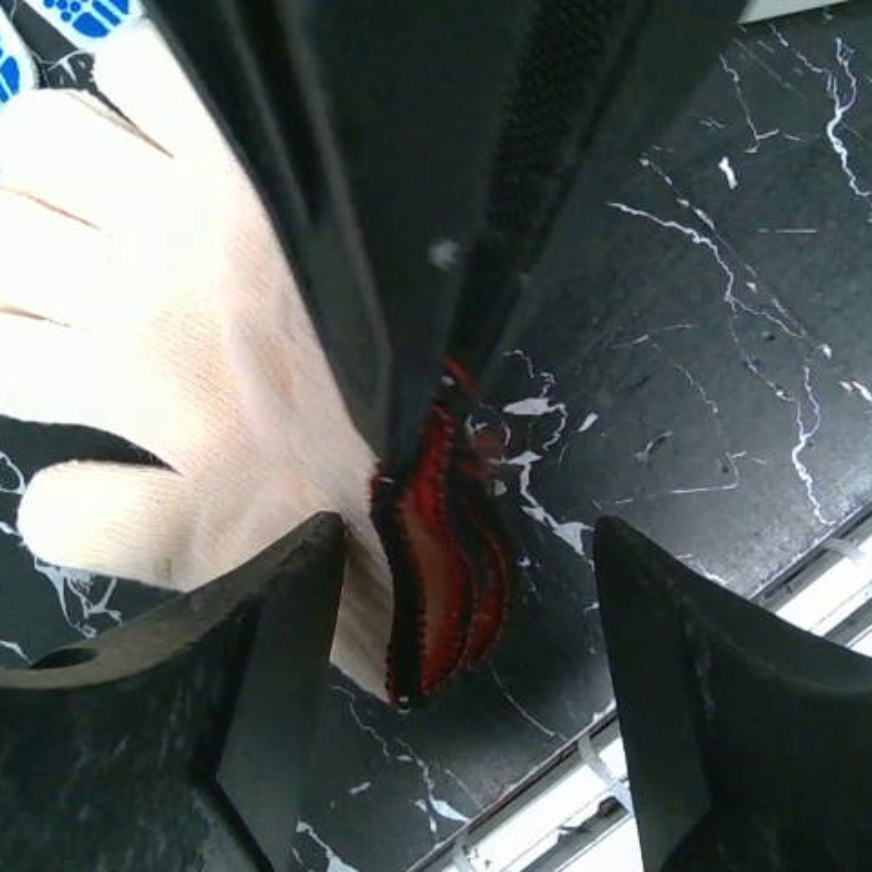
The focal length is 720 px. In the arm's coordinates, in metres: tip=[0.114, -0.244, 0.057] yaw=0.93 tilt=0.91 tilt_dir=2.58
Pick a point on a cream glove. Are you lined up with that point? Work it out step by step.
Cream glove: pixel (131, 307)
Going straight down, the gripper lands at: (467, 531)
Offset right in the image ≈ -0.103 m
Offset up in the image ≈ 0.059 m
Image right, in the arm's axes = (cos(yaw), sin(yaw)) = (cos(0.93), sin(0.93)) = (0.598, 0.802)
Image up, in the arm's axes = (-sin(yaw), cos(yaw)) = (-0.802, 0.598)
Move = offset right * image right + offset up * image up = -0.103 * (0.598, 0.802) + 0.059 * (-0.802, 0.598) = (-0.109, -0.047) m
Target = tip + move = (0.114, -0.244) + (-0.109, -0.047) = (0.005, -0.291) m
Distance to move = sqrt((-0.109)^2 + (-0.047)^2) = 0.119 m
Lined up (within 0.02 m)? 0.119 >= 0.02, so no
